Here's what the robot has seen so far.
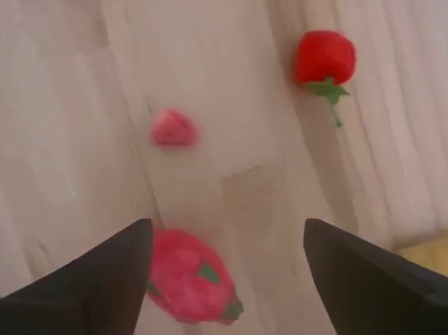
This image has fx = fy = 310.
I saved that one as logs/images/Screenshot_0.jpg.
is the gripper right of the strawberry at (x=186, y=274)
yep
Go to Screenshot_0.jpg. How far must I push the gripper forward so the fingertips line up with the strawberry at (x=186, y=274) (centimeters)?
4.8 centimeters
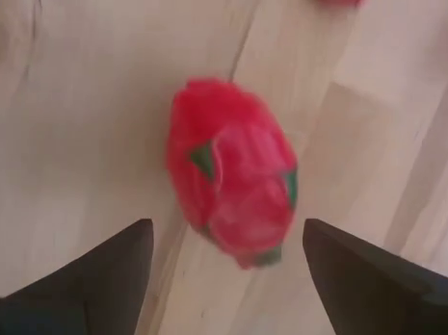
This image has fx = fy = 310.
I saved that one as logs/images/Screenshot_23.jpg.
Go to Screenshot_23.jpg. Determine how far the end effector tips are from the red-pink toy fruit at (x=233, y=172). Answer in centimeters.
2.2 centimeters
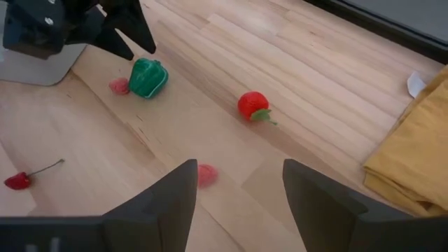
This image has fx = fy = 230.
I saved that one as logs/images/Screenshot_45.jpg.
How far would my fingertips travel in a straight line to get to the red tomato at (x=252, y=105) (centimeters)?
18.8 centimeters
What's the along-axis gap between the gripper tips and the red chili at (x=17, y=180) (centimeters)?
14.1 centimeters
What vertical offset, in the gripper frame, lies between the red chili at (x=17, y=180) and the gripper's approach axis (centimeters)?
10.3 centimeters down
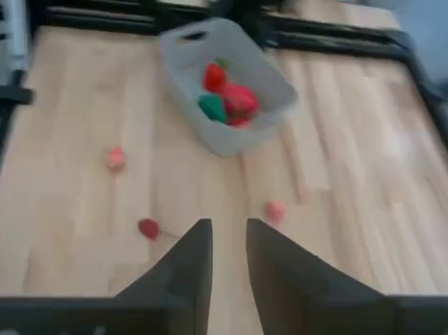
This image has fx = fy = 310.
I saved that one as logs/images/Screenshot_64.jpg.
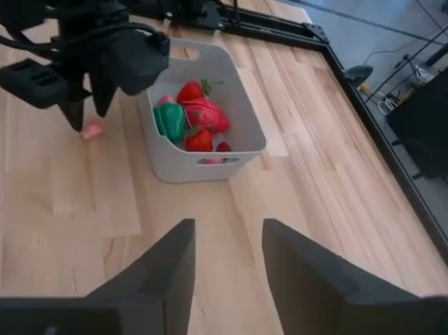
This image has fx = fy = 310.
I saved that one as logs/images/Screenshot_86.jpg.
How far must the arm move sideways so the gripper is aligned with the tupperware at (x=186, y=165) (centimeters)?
3.1 centimeters left
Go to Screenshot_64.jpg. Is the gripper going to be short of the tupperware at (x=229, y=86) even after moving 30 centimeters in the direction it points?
yep
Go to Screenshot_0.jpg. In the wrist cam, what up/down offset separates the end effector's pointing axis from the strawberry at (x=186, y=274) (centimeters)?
5.8 centimeters down
